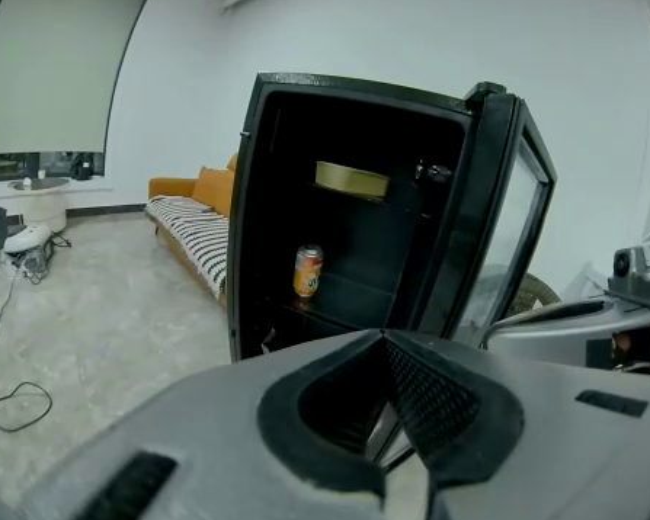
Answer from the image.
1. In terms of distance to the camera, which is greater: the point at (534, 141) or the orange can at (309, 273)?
The orange can at (309, 273).
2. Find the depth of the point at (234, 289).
~43.7cm.
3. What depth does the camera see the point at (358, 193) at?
~41.3cm.
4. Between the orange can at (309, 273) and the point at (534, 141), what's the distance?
~49.8cm.
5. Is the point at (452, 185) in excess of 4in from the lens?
Yes.
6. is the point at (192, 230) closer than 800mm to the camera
No.
